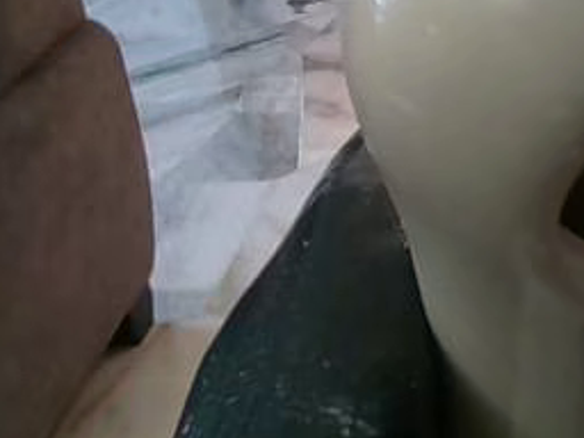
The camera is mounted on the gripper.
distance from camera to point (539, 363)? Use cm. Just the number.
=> 6.1
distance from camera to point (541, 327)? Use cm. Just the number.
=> 5.8
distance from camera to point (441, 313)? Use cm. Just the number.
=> 6.2
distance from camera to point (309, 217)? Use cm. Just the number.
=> 8.5
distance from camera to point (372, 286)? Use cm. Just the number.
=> 6.8
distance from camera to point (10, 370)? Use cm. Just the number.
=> 98.4
